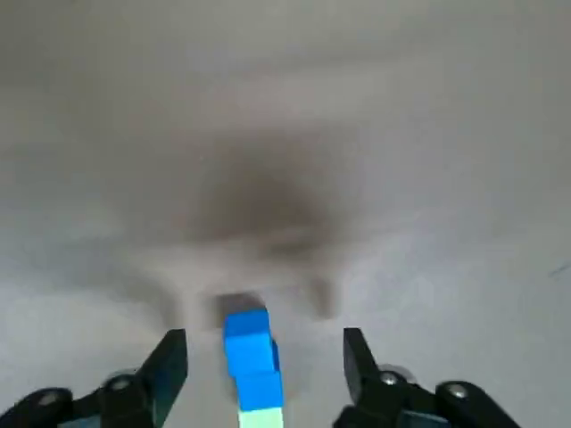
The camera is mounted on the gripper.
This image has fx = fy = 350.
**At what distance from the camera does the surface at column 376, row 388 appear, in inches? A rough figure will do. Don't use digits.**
four inches

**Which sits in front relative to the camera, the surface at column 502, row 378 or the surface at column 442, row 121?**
the surface at column 442, row 121

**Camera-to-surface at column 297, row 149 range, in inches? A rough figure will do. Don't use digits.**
six inches

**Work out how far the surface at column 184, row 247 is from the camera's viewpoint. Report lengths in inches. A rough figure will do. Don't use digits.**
six inches

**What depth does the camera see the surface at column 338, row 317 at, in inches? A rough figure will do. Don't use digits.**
seven inches

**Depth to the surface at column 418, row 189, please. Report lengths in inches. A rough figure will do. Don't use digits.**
six inches

